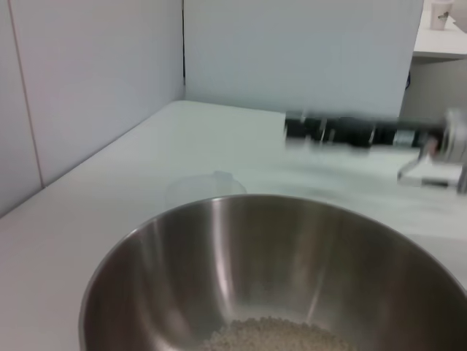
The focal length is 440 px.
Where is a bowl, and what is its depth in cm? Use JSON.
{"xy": [214, 262], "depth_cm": 34.7}
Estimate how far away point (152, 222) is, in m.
0.312
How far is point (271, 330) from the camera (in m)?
0.343
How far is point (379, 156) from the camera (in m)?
0.639
